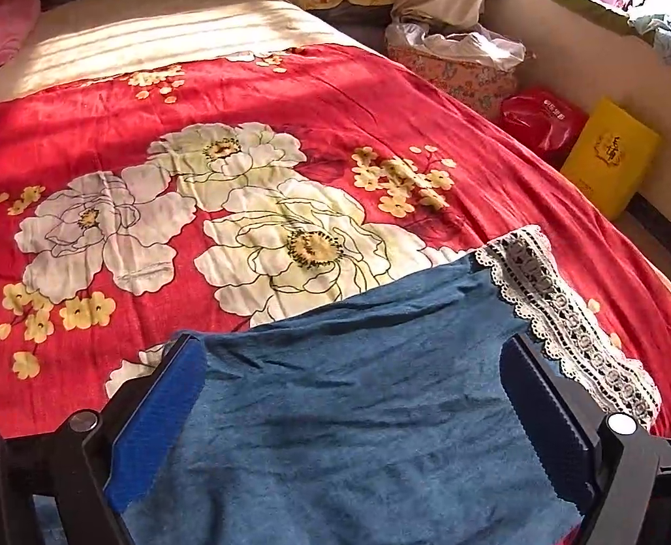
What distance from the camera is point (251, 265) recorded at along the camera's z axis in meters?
0.291

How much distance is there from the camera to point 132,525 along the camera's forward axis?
15.3cm

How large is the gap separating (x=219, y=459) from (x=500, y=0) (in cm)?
200.0

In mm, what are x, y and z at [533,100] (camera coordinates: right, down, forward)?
(795, -678, 1366)

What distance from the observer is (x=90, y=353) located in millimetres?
222

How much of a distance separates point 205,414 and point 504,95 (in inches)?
61.00

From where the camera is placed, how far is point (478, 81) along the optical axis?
1.269 meters

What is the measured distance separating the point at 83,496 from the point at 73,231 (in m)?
0.291

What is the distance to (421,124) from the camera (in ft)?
1.498

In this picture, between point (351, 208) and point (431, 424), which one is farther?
point (351, 208)

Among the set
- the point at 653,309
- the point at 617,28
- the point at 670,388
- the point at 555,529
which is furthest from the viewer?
the point at 617,28

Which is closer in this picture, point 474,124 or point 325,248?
point 325,248

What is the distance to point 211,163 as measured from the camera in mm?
355

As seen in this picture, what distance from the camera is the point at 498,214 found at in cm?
35.5

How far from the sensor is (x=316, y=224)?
12.87 inches

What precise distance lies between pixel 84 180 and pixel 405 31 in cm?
137.8

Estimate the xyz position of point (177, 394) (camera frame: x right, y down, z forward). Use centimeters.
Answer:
(-4.1, 3.3, 9.7)

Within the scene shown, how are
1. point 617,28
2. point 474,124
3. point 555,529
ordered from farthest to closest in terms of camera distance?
point 617,28, point 474,124, point 555,529

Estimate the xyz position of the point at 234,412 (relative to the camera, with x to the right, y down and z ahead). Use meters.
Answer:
(-0.054, 0.076, 0.204)

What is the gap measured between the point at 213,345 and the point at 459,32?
1635mm

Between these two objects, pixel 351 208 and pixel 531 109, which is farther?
pixel 531 109

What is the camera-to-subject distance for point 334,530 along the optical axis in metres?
0.175

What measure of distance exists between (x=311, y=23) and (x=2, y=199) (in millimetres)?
739
